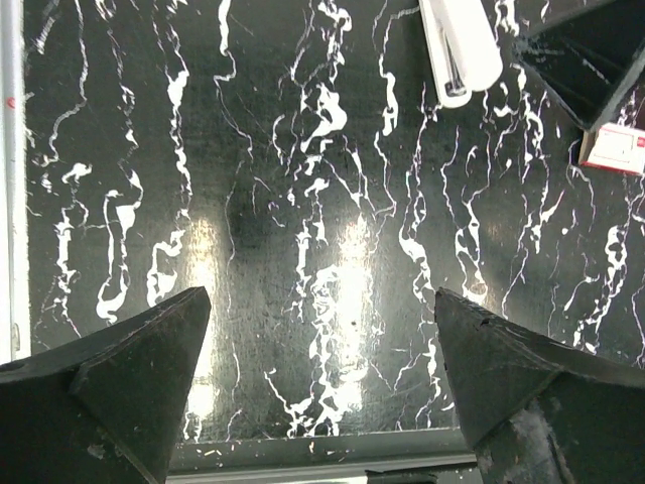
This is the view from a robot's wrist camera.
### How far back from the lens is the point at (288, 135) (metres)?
~0.330 m

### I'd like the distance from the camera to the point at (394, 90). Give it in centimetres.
~34.2 cm

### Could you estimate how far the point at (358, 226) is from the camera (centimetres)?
~34.8 cm

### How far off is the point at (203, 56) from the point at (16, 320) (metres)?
~0.256 m

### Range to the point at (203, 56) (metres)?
~0.313 m

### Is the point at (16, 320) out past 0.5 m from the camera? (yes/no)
no

